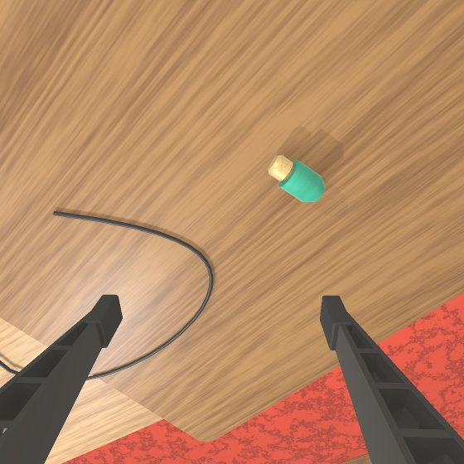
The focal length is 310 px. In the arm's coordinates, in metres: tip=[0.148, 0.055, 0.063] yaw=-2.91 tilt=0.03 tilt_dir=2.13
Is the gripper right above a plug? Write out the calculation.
Plug: pixel (297, 179)
Spot straight below the gripper: (230, 192)
Offset right in the image ≈ 0.046 m
Offset up in the image ≈ 0.017 m
Image right, in the arm's axes = (cos(yaw), sin(yaw)) = (cos(-2.91), sin(-2.91)) = (-0.973, -0.230)
Image up, in the arm's axes = (-sin(yaw), cos(yaw)) = (0.230, -0.973)
Move = offset right × image right + offset up × image up = 0.046 × (-0.973, -0.230) + 0.017 × (0.230, -0.973) = (-0.041, -0.027) m
Goal = tip + move = (0.148, 0.055) + (-0.041, -0.027) = (0.107, 0.028) m
Length of the move = √((-0.041)² + (-0.027)²) = 0.049 m
Lined up (within 0.02 m)? 0.049 ≥ 0.02, so no
